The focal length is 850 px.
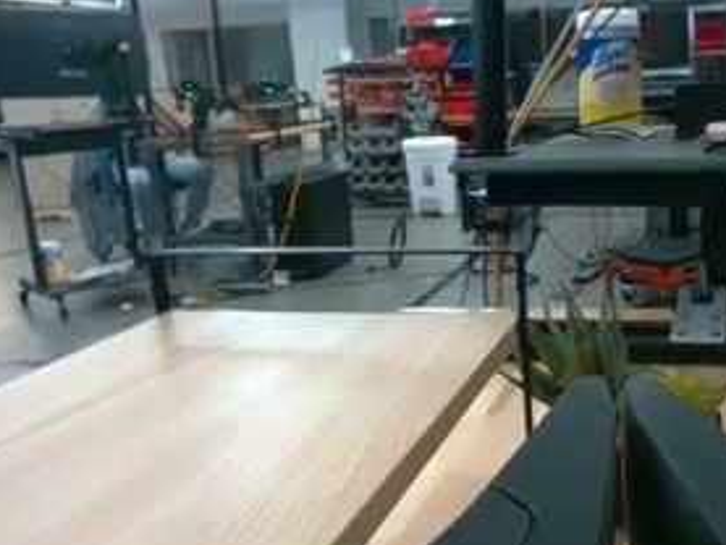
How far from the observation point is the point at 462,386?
342 millimetres

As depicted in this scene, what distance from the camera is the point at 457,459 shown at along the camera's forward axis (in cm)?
59.8

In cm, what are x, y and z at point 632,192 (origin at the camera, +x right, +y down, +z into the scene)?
(35.0, -10.4, 106.2)

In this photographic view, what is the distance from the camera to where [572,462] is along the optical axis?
0.254 feet

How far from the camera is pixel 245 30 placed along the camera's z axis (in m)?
4.66

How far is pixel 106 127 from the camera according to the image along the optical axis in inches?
156.23

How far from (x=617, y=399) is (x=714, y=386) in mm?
450

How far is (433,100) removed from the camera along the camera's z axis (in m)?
4.46

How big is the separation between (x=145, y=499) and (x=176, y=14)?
186.28 inches

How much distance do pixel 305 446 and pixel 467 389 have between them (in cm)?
8.1

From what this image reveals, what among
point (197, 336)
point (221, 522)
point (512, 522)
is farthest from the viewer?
point (197, 336)

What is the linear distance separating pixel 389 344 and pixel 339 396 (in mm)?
64

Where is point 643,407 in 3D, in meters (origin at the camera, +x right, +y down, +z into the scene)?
(0.031, 0.015, 0.090)

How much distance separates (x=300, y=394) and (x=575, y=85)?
1.22 m

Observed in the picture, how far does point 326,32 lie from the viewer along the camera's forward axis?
15.078ft

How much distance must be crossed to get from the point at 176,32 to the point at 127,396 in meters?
4.60

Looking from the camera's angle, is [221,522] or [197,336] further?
[197,336]

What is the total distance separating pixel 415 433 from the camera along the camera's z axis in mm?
300

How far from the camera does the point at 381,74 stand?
14.763 ft

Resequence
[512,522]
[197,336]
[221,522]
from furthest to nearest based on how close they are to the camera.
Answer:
[197,336] → [221,522] → [512,522]

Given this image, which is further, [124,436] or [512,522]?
[124,436]

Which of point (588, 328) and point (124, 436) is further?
point (588, 328)

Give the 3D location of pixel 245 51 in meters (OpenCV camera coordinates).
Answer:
(-0.593, -1.165, 4.666)
